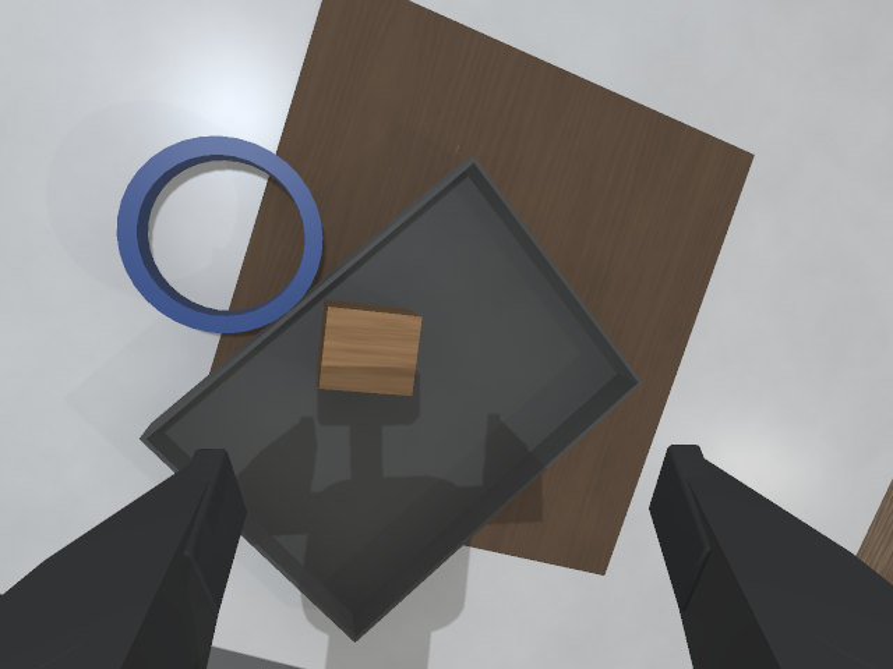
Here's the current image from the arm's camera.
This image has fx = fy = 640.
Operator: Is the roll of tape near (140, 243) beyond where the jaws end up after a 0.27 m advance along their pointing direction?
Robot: No.
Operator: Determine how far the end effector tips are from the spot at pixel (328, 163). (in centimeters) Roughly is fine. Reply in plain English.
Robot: Straight-line range from the fingertips to the spot at pixel (328, 163): 24 cm.
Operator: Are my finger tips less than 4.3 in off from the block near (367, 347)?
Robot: No.
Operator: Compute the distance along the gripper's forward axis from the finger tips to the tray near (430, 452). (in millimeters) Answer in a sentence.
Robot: The along-axis distance from the fingertips to the tray near (430, 452) works out to 161 mm.
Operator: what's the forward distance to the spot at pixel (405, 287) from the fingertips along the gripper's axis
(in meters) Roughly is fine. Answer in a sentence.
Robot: Measured along the approach axis, the fingertips are short of the spot at pixel (405, 287) by 0.21 m.
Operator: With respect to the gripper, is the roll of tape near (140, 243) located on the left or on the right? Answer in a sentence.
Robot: Compared with the jaws, the roll of tape near (140, 243) is off to the left.
